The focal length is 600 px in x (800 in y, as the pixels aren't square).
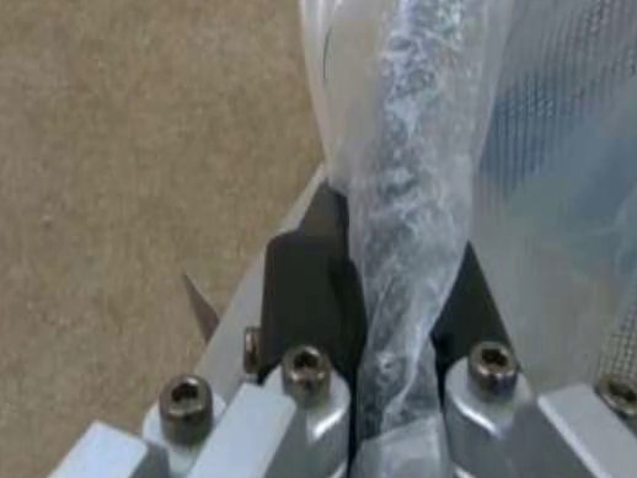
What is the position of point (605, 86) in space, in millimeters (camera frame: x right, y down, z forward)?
(94, -37, 196)

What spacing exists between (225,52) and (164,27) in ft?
0.164

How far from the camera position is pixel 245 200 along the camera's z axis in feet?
1.490

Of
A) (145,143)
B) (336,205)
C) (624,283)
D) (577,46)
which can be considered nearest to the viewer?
(336,205)

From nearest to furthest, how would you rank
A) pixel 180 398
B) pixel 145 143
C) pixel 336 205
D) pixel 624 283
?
pixel 180 398, pixel 336 205, pixel 624 283, pixel 145 143

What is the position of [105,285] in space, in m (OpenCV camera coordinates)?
(-0.143, 0.024, 0.400)

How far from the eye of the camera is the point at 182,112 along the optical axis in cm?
45.4

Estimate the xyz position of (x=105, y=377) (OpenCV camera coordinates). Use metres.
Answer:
(-0.138, 0.067, 0.385)

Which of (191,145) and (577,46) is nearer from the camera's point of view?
(577,46)

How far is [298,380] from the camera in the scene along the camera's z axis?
9.4cm

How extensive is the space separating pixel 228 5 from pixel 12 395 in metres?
0.279

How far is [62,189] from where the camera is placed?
406mm

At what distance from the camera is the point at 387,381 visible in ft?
0.336

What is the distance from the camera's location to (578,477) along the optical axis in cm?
7.5

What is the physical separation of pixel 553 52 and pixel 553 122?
0.022 meters

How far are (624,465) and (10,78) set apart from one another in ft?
1.431

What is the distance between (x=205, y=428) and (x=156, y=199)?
35.5cm

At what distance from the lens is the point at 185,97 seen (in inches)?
18.03

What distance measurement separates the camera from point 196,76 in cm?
46.7

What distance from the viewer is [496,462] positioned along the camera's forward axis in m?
0.094

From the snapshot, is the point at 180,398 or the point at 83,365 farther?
the point at 83,365

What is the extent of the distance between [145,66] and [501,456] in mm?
413
